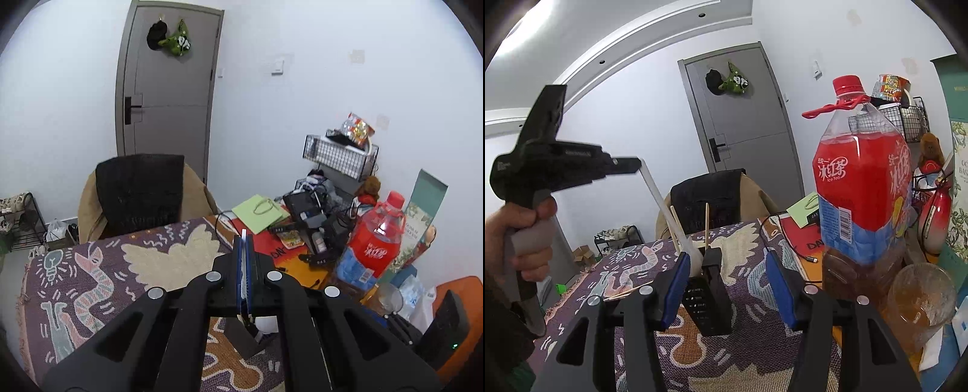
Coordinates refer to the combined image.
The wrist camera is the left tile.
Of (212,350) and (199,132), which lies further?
(199,132)

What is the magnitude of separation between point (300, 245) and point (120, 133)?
5.053 feet

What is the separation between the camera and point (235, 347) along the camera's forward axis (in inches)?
9.74

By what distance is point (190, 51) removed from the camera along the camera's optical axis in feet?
4.025

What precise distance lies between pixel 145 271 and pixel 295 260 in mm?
394

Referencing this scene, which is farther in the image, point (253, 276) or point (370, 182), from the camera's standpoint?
point (370, 182)

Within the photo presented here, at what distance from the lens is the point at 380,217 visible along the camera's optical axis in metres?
0.222

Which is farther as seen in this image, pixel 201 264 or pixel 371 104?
pixel 371 104

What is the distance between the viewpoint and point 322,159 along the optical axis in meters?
0.626

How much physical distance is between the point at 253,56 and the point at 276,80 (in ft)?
1.078

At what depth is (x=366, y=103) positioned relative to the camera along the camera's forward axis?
546mm

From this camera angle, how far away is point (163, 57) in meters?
1.140

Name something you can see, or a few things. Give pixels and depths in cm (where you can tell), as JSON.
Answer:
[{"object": "white spoon", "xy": [268, 323], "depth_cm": 18.3}, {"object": "holder", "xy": [245, 337], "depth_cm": 19.8}, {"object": "green paper bag", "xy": [260, 211], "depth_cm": 62.3}, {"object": "chair", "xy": [141, 190], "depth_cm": 52.2}, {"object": "wire basket", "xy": [341, 156]}]

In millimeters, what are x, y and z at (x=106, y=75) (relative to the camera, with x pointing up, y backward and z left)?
(929, -939, 1060)

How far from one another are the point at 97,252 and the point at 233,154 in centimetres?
121.3

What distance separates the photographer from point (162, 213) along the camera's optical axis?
54.7 centimetres

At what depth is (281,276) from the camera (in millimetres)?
81

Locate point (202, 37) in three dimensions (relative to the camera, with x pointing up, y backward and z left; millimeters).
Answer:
(1399, -1197, 349)
